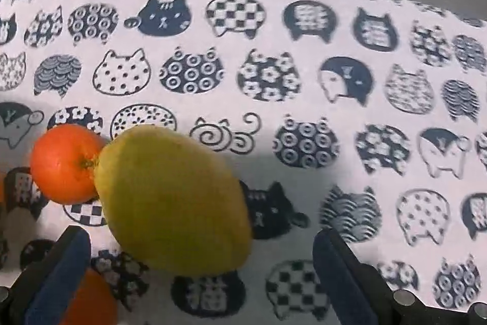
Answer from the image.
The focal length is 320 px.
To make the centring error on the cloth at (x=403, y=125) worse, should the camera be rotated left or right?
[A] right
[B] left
B
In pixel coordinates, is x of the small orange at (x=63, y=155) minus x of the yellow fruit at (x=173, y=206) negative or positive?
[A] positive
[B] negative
B
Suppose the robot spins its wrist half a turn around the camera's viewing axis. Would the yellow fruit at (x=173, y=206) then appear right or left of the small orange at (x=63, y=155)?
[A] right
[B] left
B
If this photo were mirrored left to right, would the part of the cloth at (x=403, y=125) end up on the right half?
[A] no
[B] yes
A
